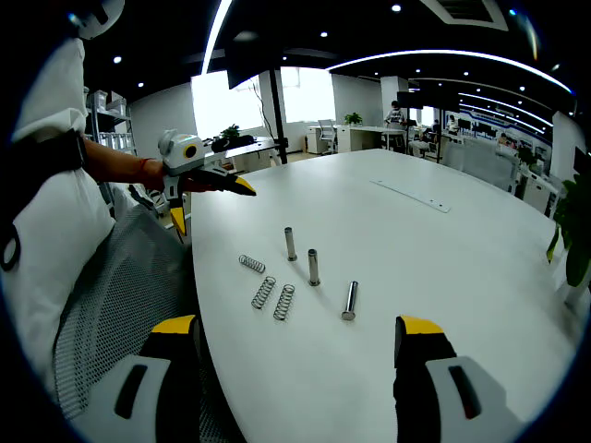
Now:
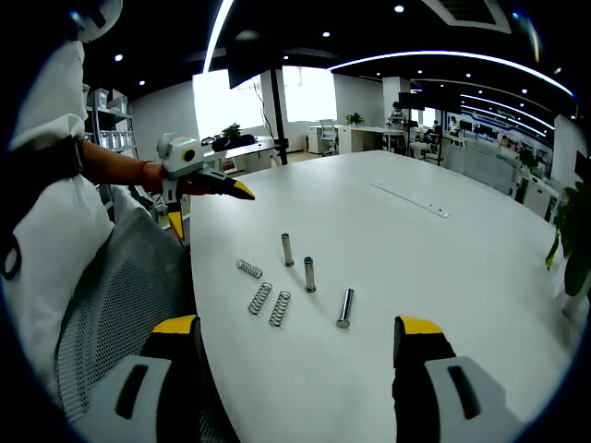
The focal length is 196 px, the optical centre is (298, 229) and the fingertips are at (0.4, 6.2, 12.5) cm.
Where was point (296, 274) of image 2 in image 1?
[300, 268]
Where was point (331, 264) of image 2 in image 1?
[333, 259]
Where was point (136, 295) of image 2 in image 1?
[136, 293]
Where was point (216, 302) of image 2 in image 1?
[219, 297]
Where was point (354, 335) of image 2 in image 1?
[357, 328]
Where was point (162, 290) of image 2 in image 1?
[162, 289]
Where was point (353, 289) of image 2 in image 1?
[357, 281]
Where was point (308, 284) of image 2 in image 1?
[312, 277]
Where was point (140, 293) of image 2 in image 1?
[141, 291]
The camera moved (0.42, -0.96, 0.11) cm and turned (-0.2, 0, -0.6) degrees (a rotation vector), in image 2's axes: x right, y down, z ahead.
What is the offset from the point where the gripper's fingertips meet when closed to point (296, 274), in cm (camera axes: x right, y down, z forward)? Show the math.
Same point in image 1: (300, 268)
Lens distortion: small
With the camera's turn undone = (300, 268) rotated by (0.2, 0, 0.6) degrees = (300, 267)
Shift in y = 267 - 274 = -7 px, too small to triangulate
Estimated depth: about 30.6 cm
Right of the camera: about -0.3 cm
Down from the camera: about 7.2 cm
Offset = (right, down, depth) - fingertips = (-0.3, 7.2, 30.6) - (0.4, 6.2, 12.5) = (-0.7, 1.0, 18.1) cm
Is that point where the fingertips would close? no
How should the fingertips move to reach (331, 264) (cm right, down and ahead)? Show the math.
Same point in image 1: (333, 259)
Lens distortion: small
With the camera's turn undone = (333, 259) rotated by (0.2, 0, 0.6) degrees = (333, 259)
Shift in y = 259 - 264 = -5 px, too small to triangulate
Estimated depth: about 31.9 cm
Right of the camera: about 5.6 cm
Down from the camera: about 5.8 cm
Offset = (right, down, depth) - fingertips = (5.6, 5.8, 31.9) - (0.4, 6.2, 12.5) = (5.2, -0.4, 19.4) cm
Is that point where the fingertips would close? no
